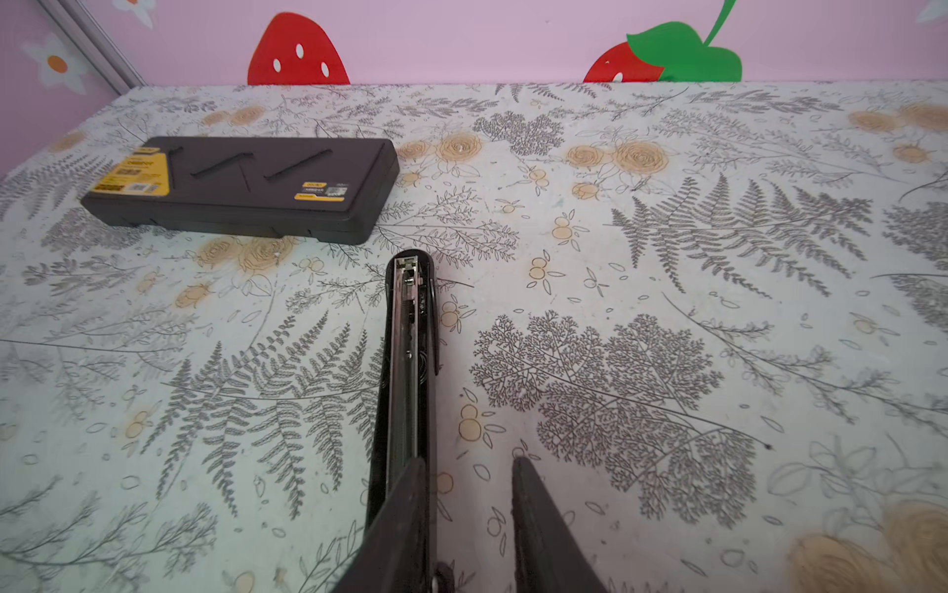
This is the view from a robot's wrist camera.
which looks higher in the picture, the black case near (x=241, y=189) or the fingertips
the black case near (x=241, y=189)
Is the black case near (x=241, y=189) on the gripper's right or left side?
left
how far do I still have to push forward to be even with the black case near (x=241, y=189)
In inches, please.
7.7 inches
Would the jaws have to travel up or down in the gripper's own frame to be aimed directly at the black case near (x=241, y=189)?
up
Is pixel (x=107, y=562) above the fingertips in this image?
no
